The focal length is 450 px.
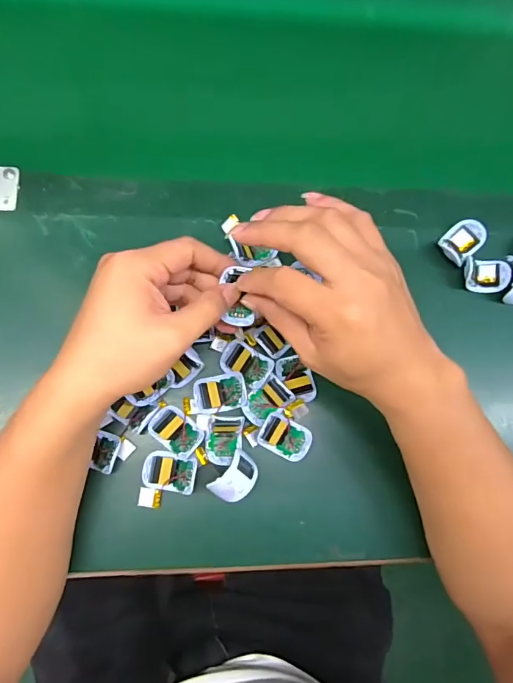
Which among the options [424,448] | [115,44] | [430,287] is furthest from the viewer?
[115,44]

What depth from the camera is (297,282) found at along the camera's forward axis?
0.905ft

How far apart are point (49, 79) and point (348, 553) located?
23.78 inches

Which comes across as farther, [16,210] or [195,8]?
[195,8]

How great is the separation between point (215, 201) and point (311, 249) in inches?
6.89

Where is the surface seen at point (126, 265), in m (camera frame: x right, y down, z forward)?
(-0.080, -0.046, 0.278)

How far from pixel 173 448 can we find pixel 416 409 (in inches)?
7.46

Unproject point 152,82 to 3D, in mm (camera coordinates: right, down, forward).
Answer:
(-147, -362, 654)

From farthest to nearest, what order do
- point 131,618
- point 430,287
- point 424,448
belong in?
point 131,618, point 430,287, point 424,448

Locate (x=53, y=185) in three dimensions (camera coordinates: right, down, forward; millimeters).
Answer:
(-176, -134, 395)

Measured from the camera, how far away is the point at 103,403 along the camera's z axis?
281 mm

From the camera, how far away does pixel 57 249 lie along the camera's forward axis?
38.7cm

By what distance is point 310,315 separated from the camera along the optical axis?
0.902 feet

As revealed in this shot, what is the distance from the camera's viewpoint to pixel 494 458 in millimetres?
315

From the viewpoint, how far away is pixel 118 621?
1.579 ft

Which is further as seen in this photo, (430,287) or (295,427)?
(430,287)

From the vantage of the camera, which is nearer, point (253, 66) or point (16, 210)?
point (16, 210)

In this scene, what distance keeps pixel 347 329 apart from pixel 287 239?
0.07m

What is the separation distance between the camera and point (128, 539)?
36.2 cm

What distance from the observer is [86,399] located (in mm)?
275

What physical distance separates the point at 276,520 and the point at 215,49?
0.66 m

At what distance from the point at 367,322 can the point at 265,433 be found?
0.14 metres

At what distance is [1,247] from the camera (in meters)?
0.38
